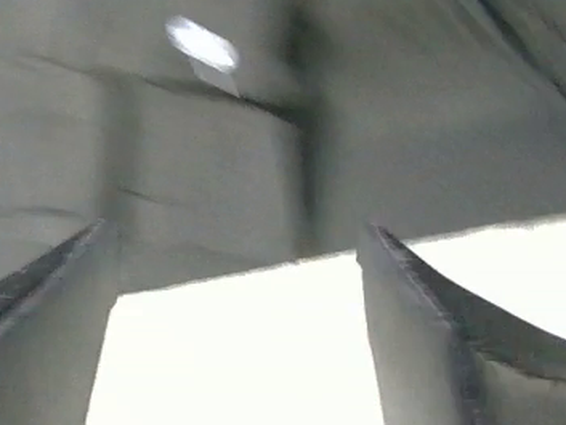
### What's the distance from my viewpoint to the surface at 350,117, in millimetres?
220 millimetres

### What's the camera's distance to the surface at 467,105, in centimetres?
20.3 centimetres

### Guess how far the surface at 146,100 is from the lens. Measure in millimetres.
249 millimetres

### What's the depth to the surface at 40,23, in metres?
0.253 metres

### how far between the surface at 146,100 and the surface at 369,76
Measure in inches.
3.6 inches

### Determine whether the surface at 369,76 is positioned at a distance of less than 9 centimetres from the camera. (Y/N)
N

